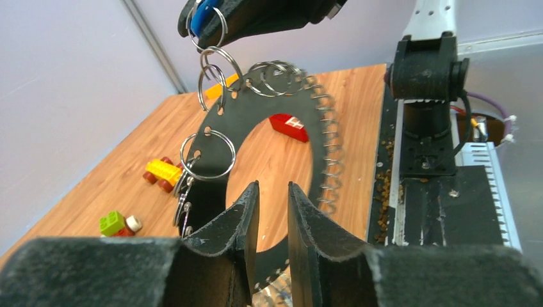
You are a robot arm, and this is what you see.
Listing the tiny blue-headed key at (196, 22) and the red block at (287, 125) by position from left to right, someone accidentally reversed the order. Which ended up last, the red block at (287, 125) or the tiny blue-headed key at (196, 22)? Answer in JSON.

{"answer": "the tiny blue-headed key"}

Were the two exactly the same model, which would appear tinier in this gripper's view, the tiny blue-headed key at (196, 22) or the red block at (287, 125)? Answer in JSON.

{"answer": "the red block"}

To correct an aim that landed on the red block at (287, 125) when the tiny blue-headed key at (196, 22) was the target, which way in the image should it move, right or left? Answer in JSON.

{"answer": "left"}

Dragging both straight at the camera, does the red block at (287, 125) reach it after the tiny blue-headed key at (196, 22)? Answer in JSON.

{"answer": "yes"}

